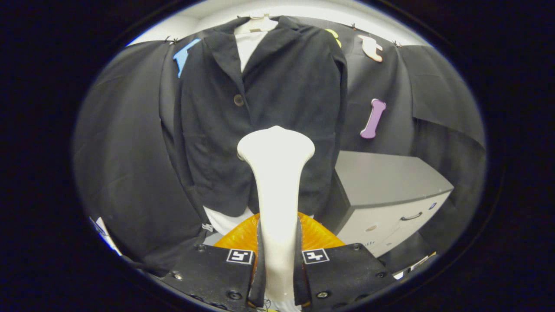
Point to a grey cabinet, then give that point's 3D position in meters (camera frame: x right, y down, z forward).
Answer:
[386,190], at (0.252, 0.091, 0.256)

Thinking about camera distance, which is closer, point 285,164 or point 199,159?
point 285,164

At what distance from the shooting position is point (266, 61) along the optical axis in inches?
8.36

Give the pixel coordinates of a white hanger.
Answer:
[256, 24]

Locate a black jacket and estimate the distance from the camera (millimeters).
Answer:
(269, 113), 263 millimeters

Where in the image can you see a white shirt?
[247,48]

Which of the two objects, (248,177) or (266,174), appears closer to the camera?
(266,174)

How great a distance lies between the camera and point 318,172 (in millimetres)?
304

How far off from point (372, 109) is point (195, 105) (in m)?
0.91

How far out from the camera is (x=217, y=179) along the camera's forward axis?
0.30 m

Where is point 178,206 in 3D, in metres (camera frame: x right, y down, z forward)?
(-0.873, 0.469, 0.874)

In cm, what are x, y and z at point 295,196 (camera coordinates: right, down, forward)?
(1.3, 4.1, 12.2)

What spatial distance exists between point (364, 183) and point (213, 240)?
146.3 centimetres

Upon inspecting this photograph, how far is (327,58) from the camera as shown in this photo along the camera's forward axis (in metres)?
0.22

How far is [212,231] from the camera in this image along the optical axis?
1.14 metres

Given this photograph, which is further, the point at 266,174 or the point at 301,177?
the point at 301,177

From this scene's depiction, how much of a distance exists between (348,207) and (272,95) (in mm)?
302

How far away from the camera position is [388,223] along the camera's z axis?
266mm

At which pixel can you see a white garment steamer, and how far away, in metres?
[277, 173], 0.122 metres

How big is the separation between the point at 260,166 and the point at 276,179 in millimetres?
21

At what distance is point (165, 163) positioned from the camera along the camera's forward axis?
0.74 metres

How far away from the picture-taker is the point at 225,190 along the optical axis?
0.31 metres
